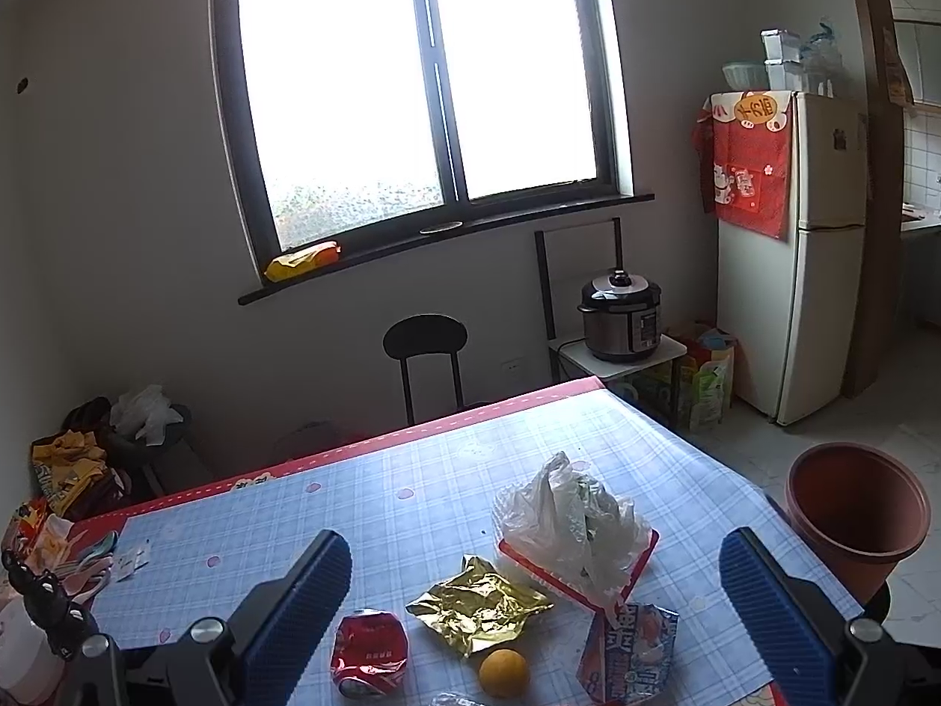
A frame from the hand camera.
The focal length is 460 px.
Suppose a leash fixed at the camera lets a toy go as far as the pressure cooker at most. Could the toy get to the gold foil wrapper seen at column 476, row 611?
Yes
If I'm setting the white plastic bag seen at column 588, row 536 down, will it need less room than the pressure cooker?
Yes
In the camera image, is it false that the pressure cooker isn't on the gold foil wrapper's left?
No
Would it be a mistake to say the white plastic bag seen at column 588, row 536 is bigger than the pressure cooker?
Yes
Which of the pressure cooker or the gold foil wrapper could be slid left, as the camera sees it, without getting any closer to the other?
The gold foil wrapper
